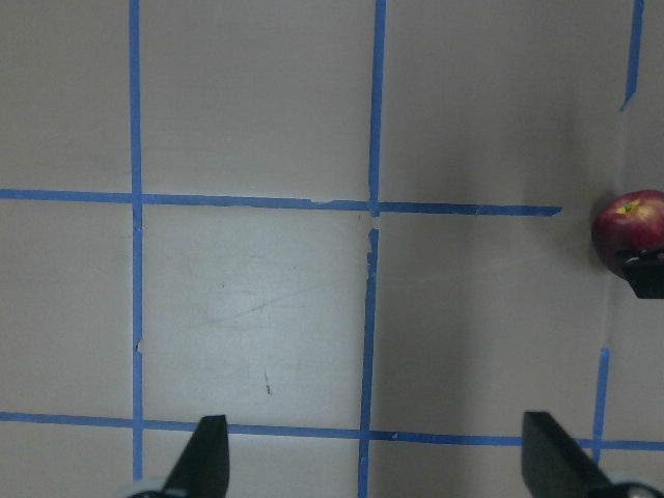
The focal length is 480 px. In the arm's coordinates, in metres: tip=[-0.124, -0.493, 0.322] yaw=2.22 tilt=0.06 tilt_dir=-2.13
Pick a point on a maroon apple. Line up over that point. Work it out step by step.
Maroon apple: at (630, 223)
Where the gripper would land: (356, 288)
Gap right in the image ≈ 0.236 m
Gap up in the image ≈ 0.061 m
Image right, in the arm's axes = (cos(yaw), sin(yaw)) = (cos(2.22), sin(2.22)) = (-0.605, 0.797)
Image up, in the arm's axes = (-sin(yaw), cos(yaw)) = (-0.797, -0.605)
Move = gap right · image right + gap up · image up = 0.236 · (-0.605, 0.797) + 0.061 · (-0.797, -0.605) = (-0.191, 0.151) m
Target = tip + move = (-0.124, -0.493) + (-0.191, 0.151) = (-0.315, -0.342) m
Length of the move = √((-0.191)² + 0.151²) = 0.243 m
Already lined up (within 0.02 m)? 0.243 ≥ 0.02, so no
